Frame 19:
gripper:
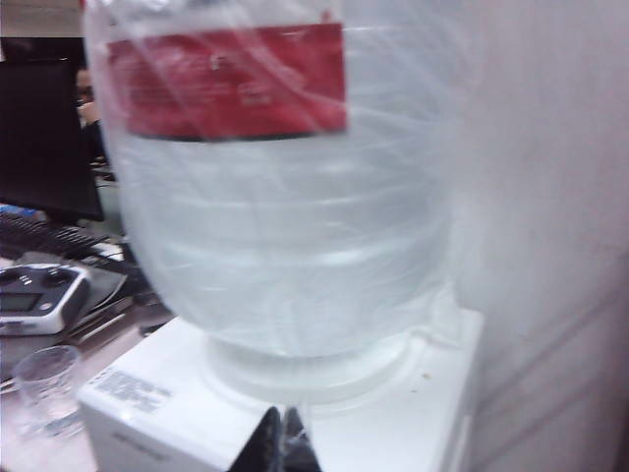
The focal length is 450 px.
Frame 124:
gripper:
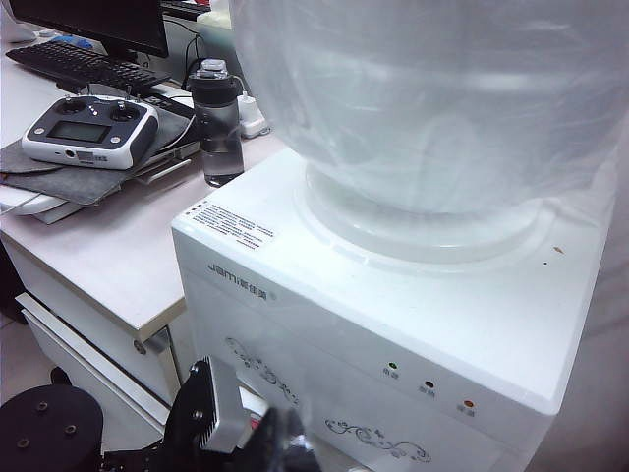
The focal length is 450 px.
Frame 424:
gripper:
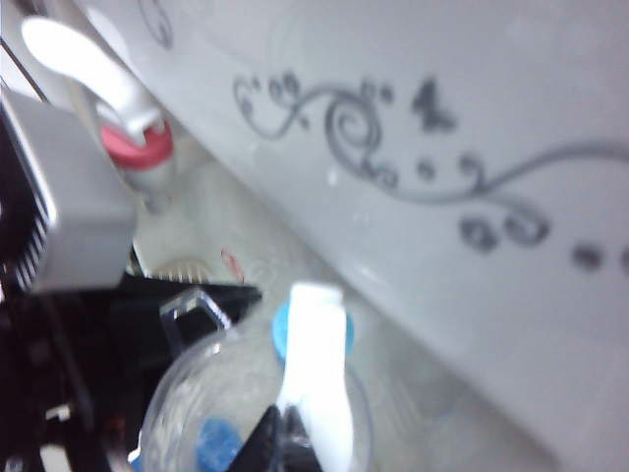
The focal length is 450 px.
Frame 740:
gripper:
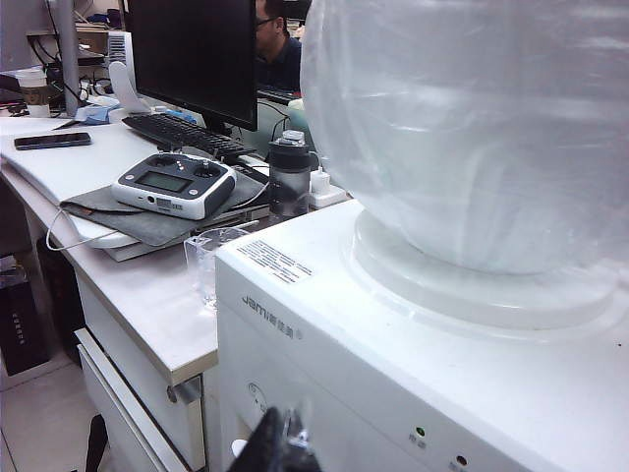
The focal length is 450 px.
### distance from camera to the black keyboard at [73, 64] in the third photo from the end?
About 1023 millimetres.

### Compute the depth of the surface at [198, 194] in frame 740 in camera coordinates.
Approximately 728 millimetres.

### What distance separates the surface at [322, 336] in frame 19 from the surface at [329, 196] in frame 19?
About 109 millimetres, straight-line.

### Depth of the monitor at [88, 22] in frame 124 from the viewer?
Looks like 968 millimetres.

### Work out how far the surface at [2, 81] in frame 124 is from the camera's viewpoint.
Depth: 1016 millimetres.

